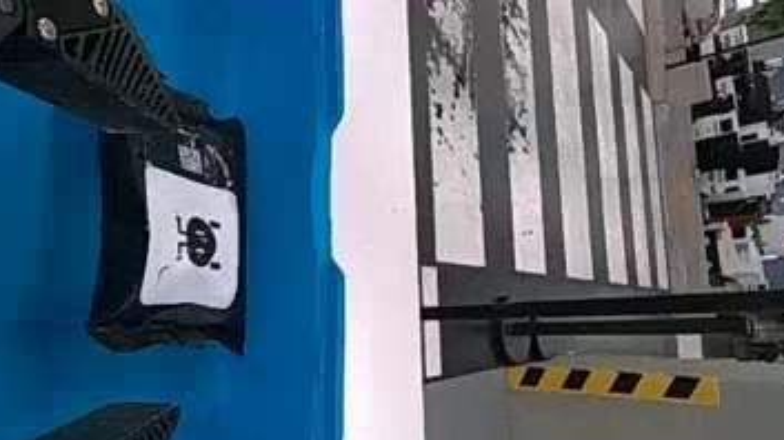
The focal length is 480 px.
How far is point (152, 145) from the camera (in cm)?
22.2
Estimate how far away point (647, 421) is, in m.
1.871
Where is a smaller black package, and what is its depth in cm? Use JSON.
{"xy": [167, 301], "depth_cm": 22.2}
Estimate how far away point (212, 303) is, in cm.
24.5
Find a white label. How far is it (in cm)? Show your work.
Pixel: (192, 274)
Opposite edges: (188, 303), (195, 183)
Apparent size = √((195 − 188)² + (303 − 183)²) = 120 px
Physical size ≈ 6.0 cm
Distance = focal length × physical size / apparent size = 480 × 6.0 / 120 = 24.0 cm
